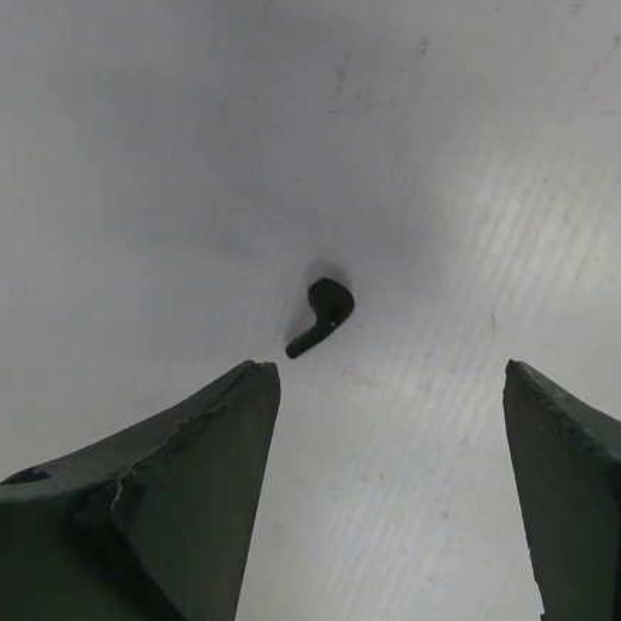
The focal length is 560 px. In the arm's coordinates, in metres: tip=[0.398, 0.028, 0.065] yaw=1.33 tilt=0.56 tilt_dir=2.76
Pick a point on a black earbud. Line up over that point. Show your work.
Black earbud: pixel (331, 299)
Going straight down, the gripper lands at: (376, 313)
Offset right in the picture ≈ -0.016 m
Offset up in the picture ≈ 0.007 m
Picture right, in the arm's axes = (cos(yaw), sin(yaw)) = (cos(1.33), sin(1.33)) = (0.238, 0.971)
Picture up, in the arm's axes = (-sin(yaw), cos(yaw)) = (-0.971, 0.238)
Move = offset right * picture right + offset up * picture up = -0.016 * (0.238, 0.971) + 0.007 * (-0.971, 0.238) = (-0.011, -0.014) m
Target = tip + move = (0.398, 0.028) + (-0.011, -0.014) = (0.387, 0.014) m
Length of the move = sqrt((-0.011)^2 + (-0.014)^2) = 0.018 m
Already lined up (within 0.02 m)? 0.018 < 0.02, so yes
